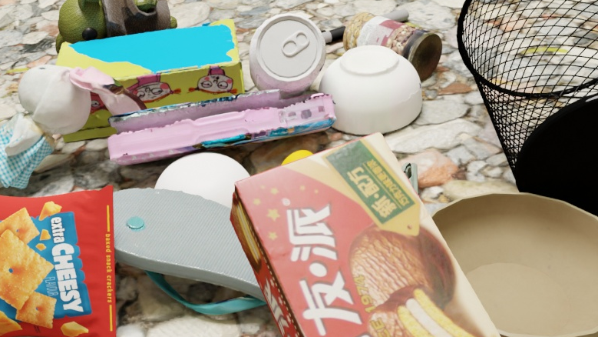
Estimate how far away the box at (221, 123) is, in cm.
73.2
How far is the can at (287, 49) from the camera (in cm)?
76.3
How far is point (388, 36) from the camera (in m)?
0.804
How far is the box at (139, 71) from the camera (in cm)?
83.8
